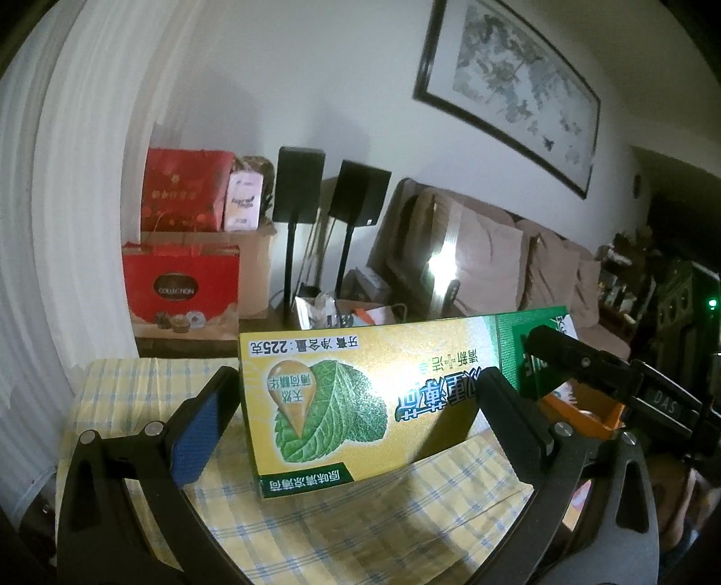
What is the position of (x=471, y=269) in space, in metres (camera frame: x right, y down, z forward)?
(0.440, -0.078, 1.023)

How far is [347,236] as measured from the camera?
1055 mm

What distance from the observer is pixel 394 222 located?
118.5 centimetres

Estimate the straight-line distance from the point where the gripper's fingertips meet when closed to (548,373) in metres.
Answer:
0.118

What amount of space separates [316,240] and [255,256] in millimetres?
486

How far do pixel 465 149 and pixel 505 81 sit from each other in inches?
21.37

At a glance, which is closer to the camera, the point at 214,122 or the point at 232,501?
the point at 232,501

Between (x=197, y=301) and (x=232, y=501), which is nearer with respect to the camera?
(x=232, y=501)

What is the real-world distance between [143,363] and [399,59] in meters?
1.340

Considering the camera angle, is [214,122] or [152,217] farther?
[214,122]

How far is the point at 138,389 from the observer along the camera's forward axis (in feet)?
0.874

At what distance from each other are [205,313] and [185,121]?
741 mm

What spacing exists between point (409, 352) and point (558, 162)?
6.656 ft

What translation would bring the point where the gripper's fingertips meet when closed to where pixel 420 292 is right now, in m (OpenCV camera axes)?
(0.195, -0.025, 0.733)

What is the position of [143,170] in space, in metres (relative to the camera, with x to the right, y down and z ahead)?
(-0.505, -0.280, 0.465)

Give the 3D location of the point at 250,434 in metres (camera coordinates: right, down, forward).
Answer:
(-0.036, 0.048, 0.078)

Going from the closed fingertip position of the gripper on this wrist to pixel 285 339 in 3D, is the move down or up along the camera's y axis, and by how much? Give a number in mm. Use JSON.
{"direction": "up", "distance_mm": 18}

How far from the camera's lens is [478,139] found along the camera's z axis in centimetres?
115.9

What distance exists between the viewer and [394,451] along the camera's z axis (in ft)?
0.302

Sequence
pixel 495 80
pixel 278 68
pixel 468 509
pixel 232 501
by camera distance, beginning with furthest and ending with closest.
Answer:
pixel 495 80, pixel 278 68, pixel 468 509, pixel 232 501

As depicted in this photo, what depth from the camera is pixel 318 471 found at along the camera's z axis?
0.264 feet

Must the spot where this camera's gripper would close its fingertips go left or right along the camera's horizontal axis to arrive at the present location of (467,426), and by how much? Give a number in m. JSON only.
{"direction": "right", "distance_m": 0.048}

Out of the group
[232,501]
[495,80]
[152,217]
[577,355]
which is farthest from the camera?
[495,80]

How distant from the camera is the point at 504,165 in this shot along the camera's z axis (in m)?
1.265

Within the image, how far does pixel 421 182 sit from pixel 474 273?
1.591ft

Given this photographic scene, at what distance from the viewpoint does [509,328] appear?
0.133 m

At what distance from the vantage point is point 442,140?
3.659 feet
